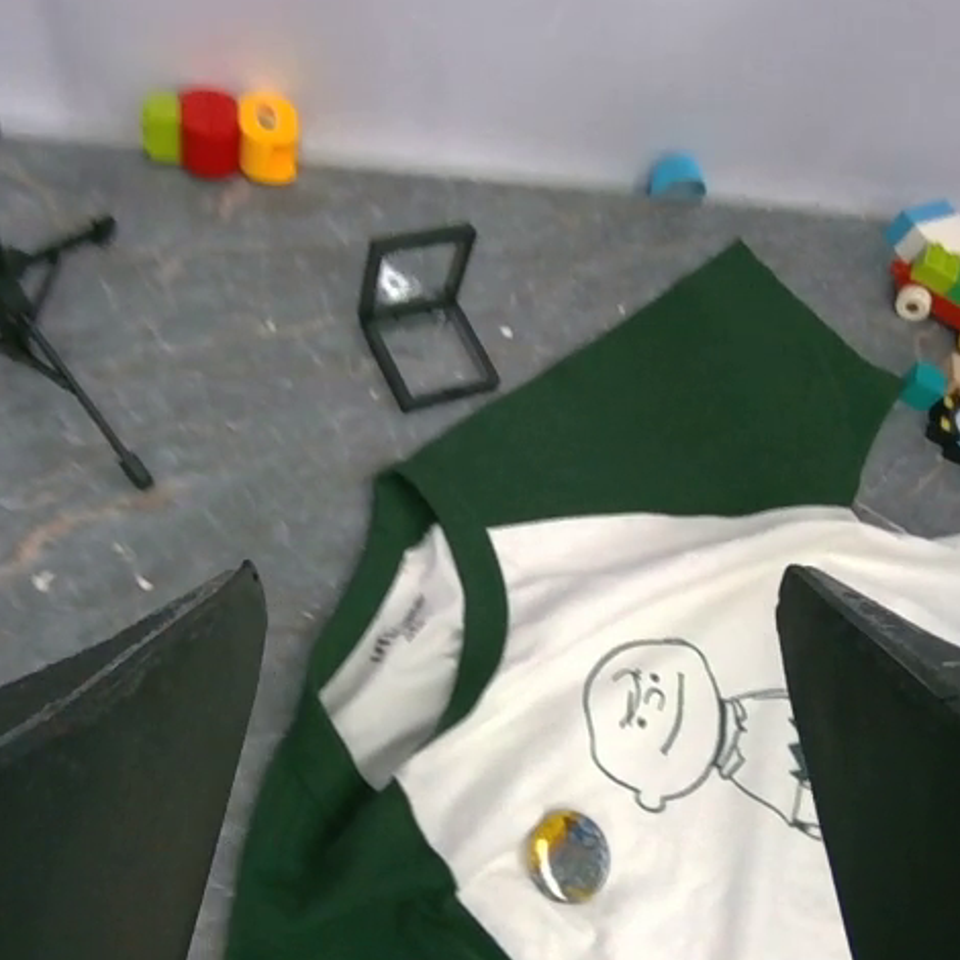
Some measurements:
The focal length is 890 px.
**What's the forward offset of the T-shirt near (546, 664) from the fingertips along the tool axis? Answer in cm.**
15.4 cm or so.

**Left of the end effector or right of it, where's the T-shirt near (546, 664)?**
My answer: right.

